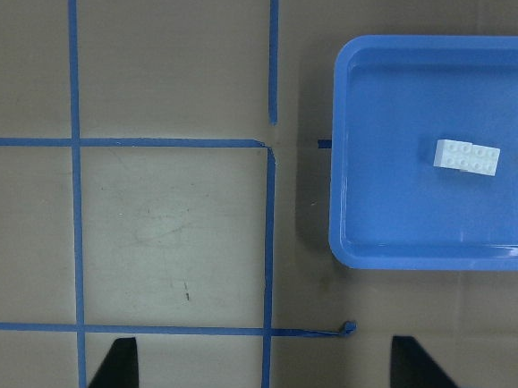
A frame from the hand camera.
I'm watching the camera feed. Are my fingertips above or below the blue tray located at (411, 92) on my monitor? Below
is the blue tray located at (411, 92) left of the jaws No
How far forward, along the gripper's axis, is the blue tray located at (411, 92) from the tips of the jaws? ~353 millimetres
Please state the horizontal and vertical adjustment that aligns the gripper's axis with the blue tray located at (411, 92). Right by 197 millimetres, up by 139 millimetres
